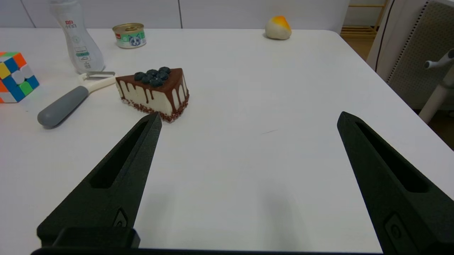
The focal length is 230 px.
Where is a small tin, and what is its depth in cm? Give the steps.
Location: (129, 35)
Opposite edges: (115, 38), (144, 33)
Size in pixels = sqrt((144 - 115)^2 + (38 - 33)^2) = 29 px
Physical size ≈ 6.5 cm
Distance from the camera = focal length * physical size / size in pixels = 230 * 6.5 / 29 = 51.6 cm
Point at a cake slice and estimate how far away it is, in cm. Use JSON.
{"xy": [156, 92], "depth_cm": 29.4}
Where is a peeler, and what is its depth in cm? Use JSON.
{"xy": [68, 101], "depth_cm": 33.4}
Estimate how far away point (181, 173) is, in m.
0.259
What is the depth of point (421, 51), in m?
1.057
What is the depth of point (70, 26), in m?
0.369
